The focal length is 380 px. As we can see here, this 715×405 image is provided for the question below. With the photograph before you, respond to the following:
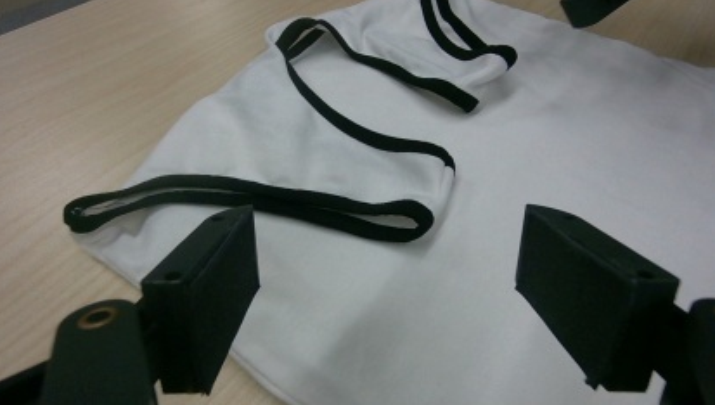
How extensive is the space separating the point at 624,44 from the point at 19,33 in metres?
0.488

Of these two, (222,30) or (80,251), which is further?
(222,30)

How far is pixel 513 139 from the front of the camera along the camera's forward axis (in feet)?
0.709

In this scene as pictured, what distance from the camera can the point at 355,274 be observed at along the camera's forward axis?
0.546ft

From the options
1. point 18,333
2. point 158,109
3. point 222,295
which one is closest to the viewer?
point 222,295

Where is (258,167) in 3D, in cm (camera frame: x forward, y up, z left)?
(21.0, 2.0, 5.5)

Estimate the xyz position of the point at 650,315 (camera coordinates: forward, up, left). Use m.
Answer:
(0.066, -0.020, -0.052)

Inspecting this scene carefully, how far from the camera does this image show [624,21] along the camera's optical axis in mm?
298

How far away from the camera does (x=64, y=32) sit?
32.4 centimetres

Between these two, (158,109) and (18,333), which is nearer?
(18,333)

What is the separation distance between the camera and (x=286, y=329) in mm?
151

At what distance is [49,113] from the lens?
253 millimetres

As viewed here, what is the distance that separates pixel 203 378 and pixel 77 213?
152mm

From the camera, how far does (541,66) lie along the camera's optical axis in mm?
259

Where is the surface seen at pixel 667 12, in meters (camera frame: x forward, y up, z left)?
(0.303, 0.154, -0.252)

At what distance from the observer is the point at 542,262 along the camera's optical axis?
8.9 cm

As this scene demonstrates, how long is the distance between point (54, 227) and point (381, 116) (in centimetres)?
18.8

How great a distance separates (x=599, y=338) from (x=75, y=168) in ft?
0.860

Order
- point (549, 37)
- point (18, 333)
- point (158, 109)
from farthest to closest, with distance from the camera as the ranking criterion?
1. point (549, 37)
2. point (158, 109)
3. point (18, 333)

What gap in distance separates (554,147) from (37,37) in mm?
416

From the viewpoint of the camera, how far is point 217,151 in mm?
215

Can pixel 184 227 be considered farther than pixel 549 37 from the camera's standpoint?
No

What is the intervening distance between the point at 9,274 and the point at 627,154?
0.320 metres
